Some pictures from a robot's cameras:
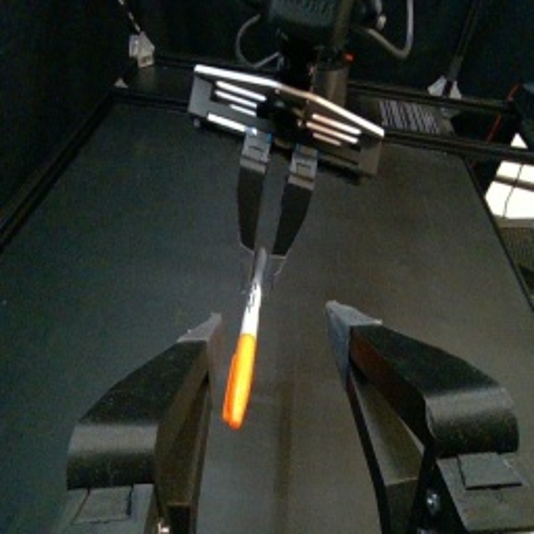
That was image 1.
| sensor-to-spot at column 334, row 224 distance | 52.0 cm |
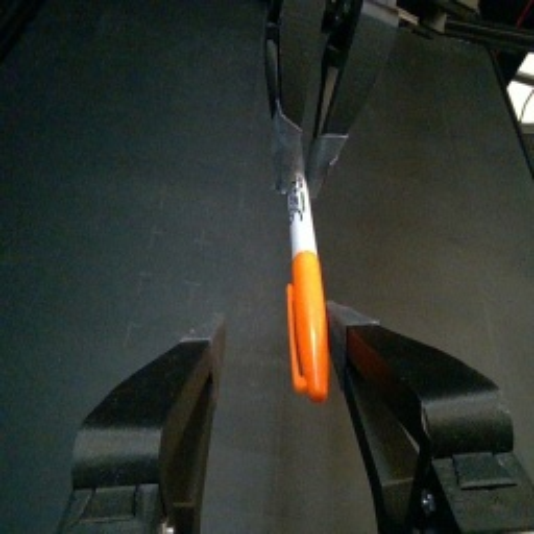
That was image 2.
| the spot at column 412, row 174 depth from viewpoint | 42.2 cm |
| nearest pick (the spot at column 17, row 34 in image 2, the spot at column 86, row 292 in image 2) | The spot at column 86, row 292 in image 2 |
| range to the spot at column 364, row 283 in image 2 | 34.9 cm |
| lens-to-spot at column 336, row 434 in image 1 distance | 33.8 cm |
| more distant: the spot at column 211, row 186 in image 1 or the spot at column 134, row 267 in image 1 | The spot at column 211, row 186 in image 1 |
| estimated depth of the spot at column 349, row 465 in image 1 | 32.2 cm |
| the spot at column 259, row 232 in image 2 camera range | 36.4 cm |
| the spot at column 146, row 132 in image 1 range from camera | 63.6 cm |
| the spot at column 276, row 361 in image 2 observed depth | 30.7 cm |
